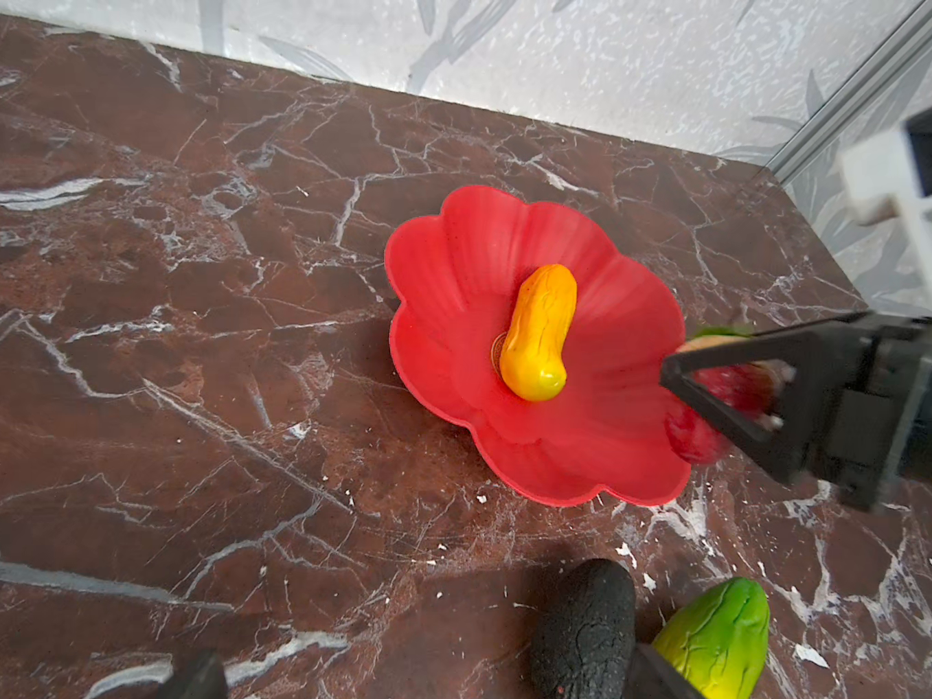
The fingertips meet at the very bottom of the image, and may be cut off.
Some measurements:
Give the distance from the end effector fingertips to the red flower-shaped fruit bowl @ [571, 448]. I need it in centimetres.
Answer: 26.9 cm
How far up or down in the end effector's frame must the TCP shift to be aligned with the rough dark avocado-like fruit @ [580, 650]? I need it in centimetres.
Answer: down 11.4 cm
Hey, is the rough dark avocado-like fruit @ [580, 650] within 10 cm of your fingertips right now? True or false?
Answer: false
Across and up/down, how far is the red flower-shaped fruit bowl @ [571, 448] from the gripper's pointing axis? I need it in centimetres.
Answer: right 11.1 cm, down 8.8 cm
